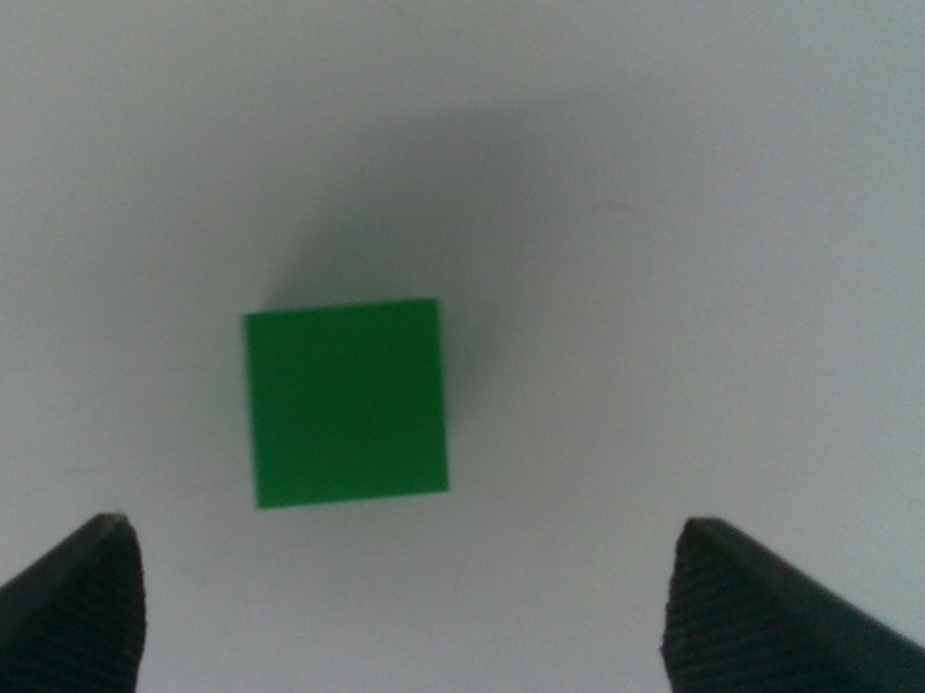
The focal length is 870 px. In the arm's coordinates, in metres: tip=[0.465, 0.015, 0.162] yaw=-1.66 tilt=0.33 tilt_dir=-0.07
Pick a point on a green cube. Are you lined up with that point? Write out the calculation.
Green cube: at (343, 359)
Where the gripper would land: (388, 463)
Gap right in the picture ≈ -0.011 m
Gap up in the picture ≈ 0.026 m
Picture right, in the arm's axes = (cos(yaw), sin(yaw)) = (cos(-1.66), sin(-1.66)) = (-0.089, -0.996)
Picture up, in the arm's axes = (-sin(yaw), cos(yaw)) = (0.996, -0.089)
Move = gap right * picture right + gap up * picture up = -0.011 * (-0.089, -0.996) + 0.026 * (0.996, -0.089) = (0.027, 0.009) m
New position = tip + move = (0.465, 0.015) + (0.027, 0.009) = (0.492, 0.024) m
Length of the move = sqrt(0.027^2 + 0.009^2) = 0.028 m
Lined up (within 0.02 m)? 0.028 >= 0.02, so no
